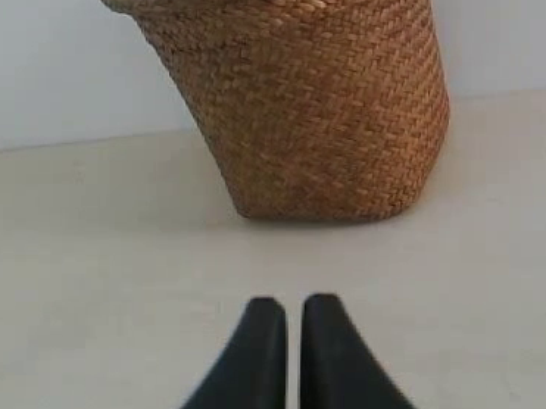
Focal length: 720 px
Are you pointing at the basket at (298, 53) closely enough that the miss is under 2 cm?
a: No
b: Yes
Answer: a
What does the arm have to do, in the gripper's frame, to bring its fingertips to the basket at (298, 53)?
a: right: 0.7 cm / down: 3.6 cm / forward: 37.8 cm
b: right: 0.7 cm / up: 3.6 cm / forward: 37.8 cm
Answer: a
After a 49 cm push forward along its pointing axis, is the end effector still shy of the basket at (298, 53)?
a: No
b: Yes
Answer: a
